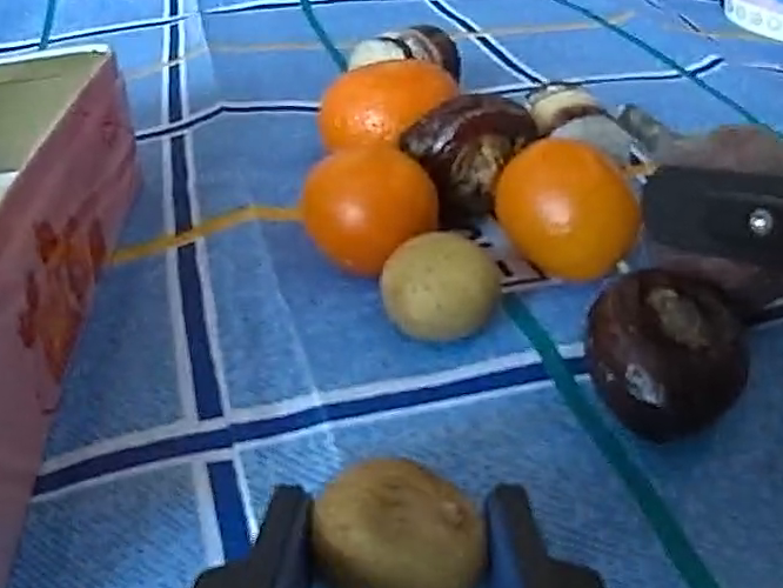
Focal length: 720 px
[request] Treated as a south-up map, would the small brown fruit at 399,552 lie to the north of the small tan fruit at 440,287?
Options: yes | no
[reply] yes
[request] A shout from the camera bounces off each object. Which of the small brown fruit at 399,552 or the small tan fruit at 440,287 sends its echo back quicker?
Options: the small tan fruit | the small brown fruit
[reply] the small brown fruit
